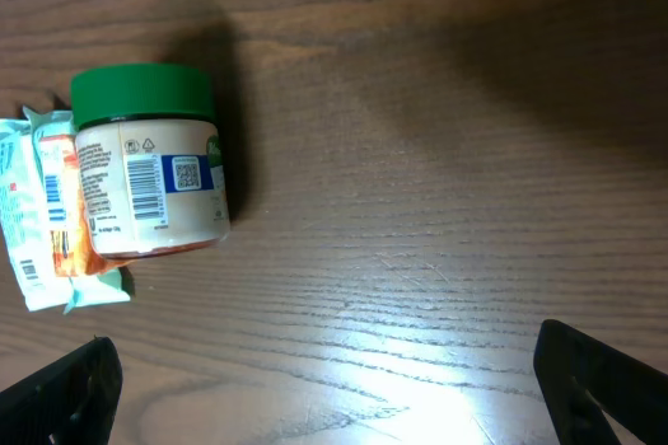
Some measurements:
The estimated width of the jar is 6.2 cm.
